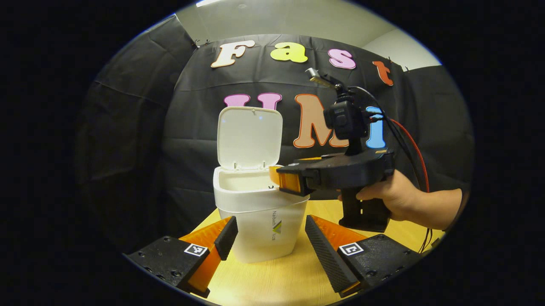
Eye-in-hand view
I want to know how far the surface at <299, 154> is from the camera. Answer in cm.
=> 66.2 cm
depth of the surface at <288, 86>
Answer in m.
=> 0.606 m
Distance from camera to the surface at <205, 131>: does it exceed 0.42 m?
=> yep
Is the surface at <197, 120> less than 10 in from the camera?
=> nope
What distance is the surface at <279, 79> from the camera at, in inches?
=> 23.9 in
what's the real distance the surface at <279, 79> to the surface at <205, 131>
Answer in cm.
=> 51.5 cm
